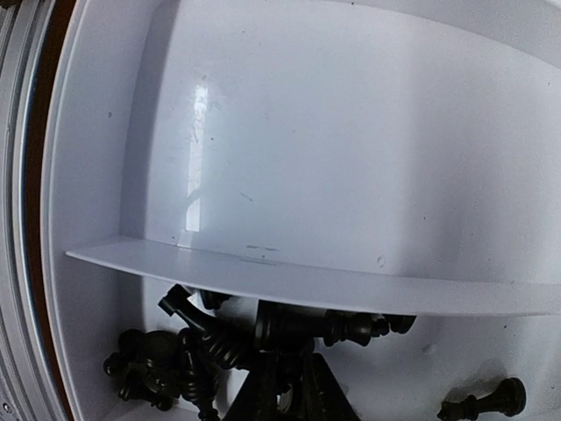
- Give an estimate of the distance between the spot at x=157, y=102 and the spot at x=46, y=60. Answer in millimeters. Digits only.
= 85
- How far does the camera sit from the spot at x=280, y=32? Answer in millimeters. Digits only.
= 94
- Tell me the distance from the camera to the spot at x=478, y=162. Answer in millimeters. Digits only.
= 93
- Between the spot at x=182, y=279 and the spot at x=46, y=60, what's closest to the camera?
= spot at x=182, y=279
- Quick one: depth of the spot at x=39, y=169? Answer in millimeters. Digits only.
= 111
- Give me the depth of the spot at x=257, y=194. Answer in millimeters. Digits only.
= 100
